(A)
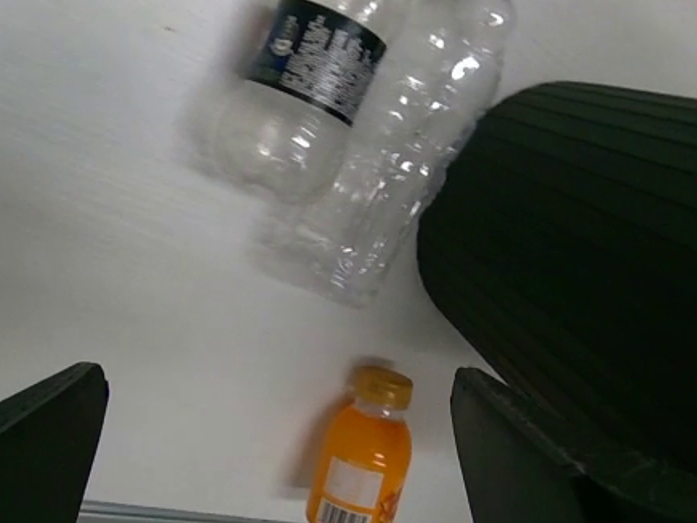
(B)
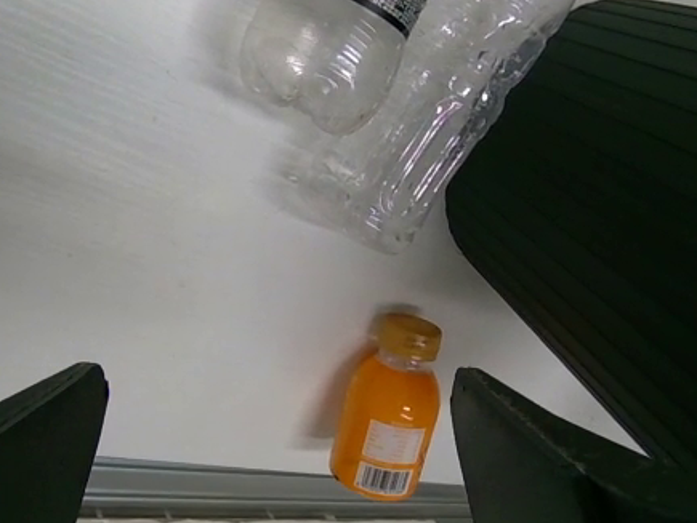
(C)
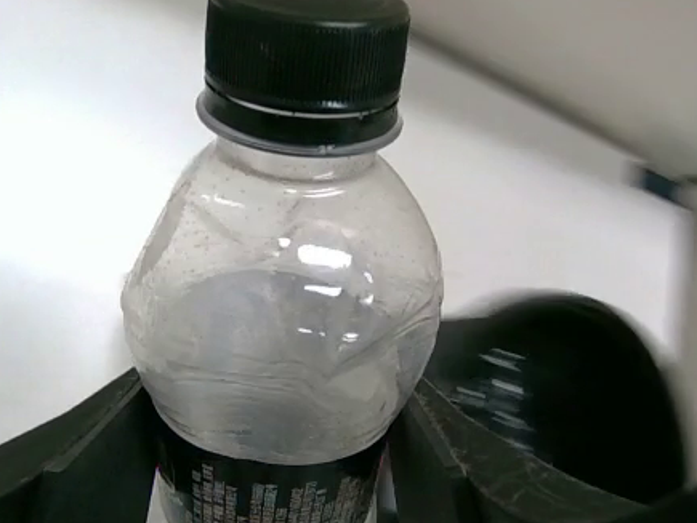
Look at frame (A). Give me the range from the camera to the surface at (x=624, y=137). 31.0 cm
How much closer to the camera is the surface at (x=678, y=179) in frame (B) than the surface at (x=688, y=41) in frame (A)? 19.9 cm
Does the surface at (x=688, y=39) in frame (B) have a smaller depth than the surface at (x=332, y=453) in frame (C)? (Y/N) N
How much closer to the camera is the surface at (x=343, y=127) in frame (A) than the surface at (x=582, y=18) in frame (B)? 4.6 cm
